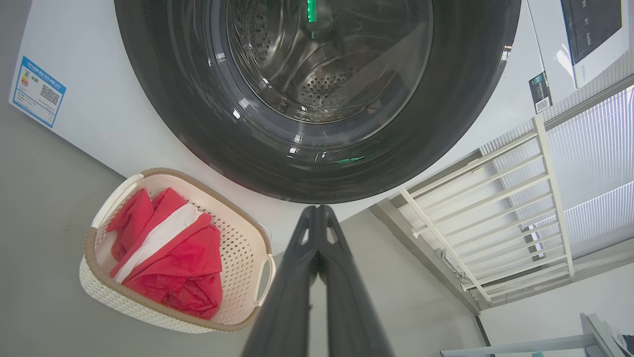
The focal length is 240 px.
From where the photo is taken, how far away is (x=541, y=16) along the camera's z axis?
0.299 metres

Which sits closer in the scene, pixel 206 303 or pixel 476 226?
pixel 206 303

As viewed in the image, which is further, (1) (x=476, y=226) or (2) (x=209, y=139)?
(1) (x=476, y=226)

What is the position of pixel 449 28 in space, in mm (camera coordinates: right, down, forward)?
(161, -178, 286)

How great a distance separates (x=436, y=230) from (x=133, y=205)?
1.859 m

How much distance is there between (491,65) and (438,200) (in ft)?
4.977

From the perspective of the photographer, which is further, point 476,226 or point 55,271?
point 476,226

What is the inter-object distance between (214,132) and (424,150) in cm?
33.0

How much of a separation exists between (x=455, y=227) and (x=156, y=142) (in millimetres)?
1911

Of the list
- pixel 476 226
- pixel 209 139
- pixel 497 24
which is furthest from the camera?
pixel 476 226

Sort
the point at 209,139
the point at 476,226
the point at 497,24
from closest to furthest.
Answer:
the point at 497,24 → the point at 209,139 → the point at 476,226

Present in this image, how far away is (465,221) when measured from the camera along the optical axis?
170.5 cm

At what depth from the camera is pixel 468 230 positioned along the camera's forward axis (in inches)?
68.84

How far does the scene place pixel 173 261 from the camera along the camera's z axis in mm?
376

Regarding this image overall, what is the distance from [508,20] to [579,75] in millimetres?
207

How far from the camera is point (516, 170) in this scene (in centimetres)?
143.4

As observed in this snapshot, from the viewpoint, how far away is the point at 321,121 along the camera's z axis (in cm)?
41.9

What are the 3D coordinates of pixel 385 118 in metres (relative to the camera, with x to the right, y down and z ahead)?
(0.106, -0.085, 0.376)

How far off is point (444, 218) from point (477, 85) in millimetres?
1591

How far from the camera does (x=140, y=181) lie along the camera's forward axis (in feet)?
1.248

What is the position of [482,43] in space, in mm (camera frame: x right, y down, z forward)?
(201, -159, 285)

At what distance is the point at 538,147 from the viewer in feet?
4.408

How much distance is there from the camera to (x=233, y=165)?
39.3 centimetres
